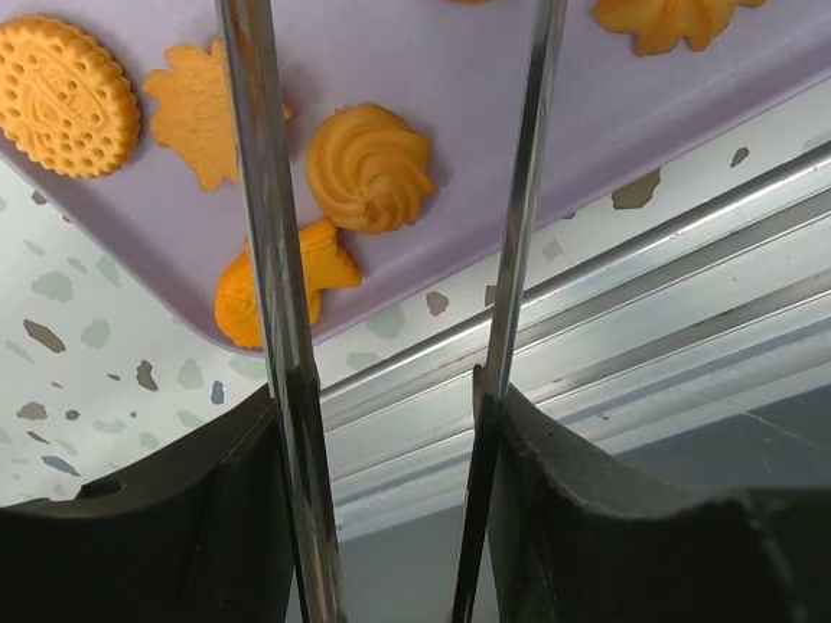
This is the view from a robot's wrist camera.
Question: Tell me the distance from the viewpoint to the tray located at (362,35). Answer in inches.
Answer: 6.1 inches.

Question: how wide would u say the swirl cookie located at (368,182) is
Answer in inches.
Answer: 1.5 inches.

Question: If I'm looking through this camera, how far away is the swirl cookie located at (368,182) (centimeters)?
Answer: 16.9 centimeters.

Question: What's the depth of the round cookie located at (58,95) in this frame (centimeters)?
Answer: 16.7 centimeters.

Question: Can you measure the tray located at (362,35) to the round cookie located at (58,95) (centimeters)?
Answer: 9.4 centimeters.

